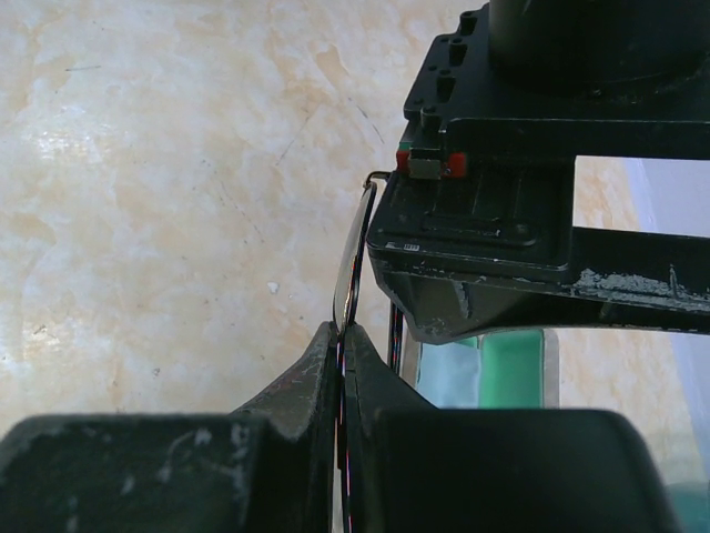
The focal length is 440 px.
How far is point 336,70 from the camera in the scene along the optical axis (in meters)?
0.37

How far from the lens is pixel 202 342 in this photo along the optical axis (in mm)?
269

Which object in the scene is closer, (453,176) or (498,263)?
(498,263)

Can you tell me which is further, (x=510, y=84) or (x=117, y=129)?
(x=117, y=129)

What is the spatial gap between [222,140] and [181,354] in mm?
149

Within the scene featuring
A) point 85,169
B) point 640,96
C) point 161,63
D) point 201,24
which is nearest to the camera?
point 640,96

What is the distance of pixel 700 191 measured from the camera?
1.816 feet

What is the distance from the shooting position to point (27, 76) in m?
0.25

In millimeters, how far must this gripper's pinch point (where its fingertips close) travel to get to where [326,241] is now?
187

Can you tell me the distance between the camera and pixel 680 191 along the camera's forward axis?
22.51 inches

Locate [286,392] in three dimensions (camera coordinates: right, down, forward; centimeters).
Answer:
(-1.3, 2.4, 8.5)

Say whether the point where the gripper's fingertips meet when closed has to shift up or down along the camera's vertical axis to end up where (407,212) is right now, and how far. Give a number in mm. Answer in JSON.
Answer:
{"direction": "up", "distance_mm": 36}

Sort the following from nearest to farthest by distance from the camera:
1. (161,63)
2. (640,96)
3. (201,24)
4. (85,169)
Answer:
(640,96)
(85,169)
(161,63)
(201,24)

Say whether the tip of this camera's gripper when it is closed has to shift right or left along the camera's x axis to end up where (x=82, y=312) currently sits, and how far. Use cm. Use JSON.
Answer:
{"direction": "left", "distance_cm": 14.8}

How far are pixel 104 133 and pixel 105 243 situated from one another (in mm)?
70

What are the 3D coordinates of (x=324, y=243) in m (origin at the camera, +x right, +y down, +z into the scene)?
(-0.023, -0.020, 0.329)

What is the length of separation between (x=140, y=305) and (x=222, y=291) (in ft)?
0.16

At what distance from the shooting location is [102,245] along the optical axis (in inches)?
9.91

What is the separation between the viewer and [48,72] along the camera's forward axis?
0.26 m

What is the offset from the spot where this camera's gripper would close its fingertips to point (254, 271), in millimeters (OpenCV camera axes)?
(-64, -19, 147)

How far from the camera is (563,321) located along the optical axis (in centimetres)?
12.4

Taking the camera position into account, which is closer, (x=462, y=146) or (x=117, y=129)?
(x=462, y=146)

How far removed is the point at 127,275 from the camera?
255 millimetres

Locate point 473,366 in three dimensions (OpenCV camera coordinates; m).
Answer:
(0.095, 0.077, 0.347)

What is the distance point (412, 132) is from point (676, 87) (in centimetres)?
6.5

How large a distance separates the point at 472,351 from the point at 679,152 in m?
0.27

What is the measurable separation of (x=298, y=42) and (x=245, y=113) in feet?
0.29
